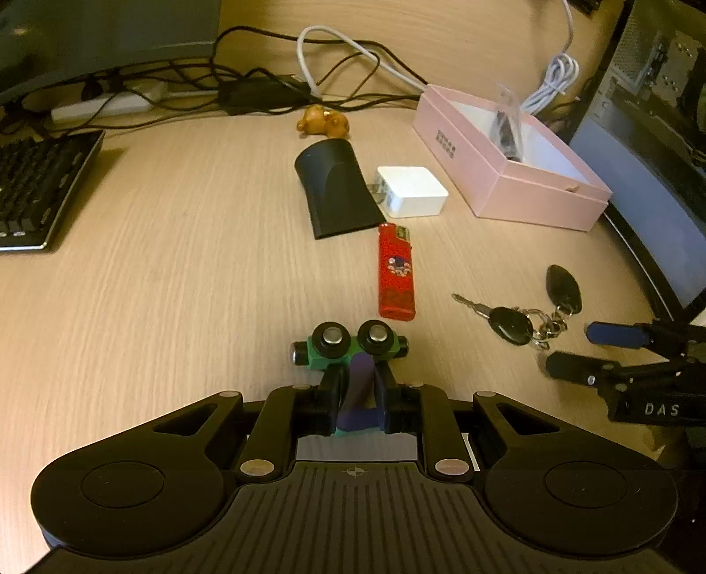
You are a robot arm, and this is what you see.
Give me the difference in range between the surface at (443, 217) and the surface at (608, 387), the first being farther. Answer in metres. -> 0.143
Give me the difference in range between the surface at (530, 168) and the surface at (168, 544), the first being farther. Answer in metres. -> 0.221
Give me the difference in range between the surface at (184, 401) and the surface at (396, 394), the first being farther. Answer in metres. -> 0.045
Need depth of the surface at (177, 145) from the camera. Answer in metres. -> 0.281
